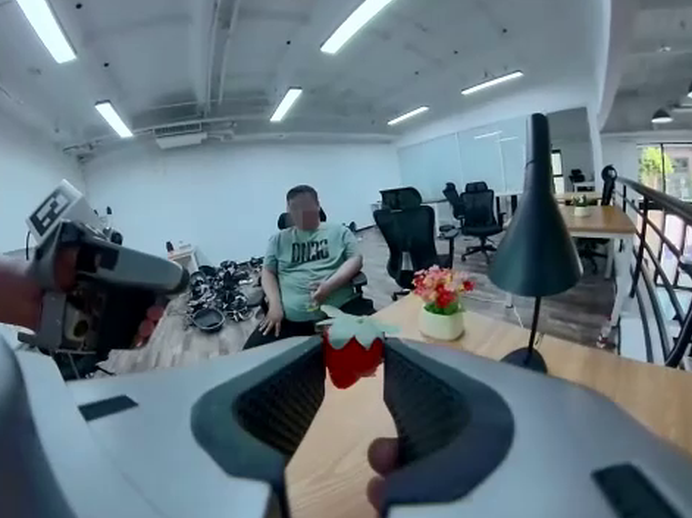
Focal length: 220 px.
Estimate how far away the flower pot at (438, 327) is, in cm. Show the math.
True size ≈ 12.6 cm
Edge pixels: (418, 322), (464, 328)
Size in the image = √((464 - 418)² + (328 - 322)²) = 46 px
Distance from the camera = focal length · true size / size in the image = 220 · 12.6 / 46 = 60.3 cm
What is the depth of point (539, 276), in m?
0.232
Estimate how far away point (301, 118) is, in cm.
489.6
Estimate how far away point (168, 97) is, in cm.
283.7
